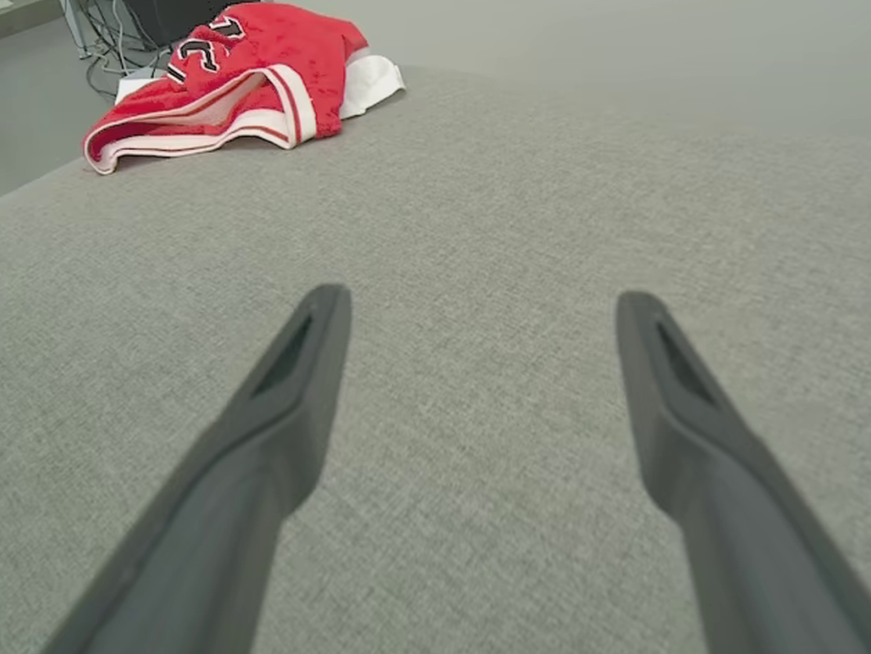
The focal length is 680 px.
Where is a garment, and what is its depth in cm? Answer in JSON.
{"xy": [274, 72], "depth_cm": 42.3}
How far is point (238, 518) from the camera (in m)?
0.07
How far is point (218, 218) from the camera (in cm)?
35.1
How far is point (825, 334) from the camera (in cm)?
22.3
